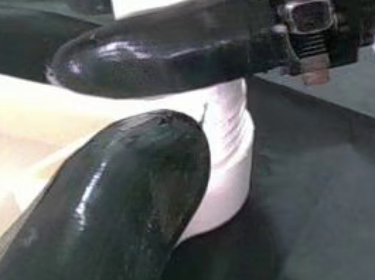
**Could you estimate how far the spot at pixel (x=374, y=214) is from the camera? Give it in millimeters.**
280 millimeters

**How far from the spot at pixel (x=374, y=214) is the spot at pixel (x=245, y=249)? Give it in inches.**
2.7 inches

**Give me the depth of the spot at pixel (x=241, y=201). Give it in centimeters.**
27.4 centimeters

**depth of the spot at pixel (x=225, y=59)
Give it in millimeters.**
172 millimeters

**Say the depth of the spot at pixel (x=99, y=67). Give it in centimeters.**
17.7 centimeters

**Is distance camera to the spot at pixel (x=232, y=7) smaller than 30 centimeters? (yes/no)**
yes

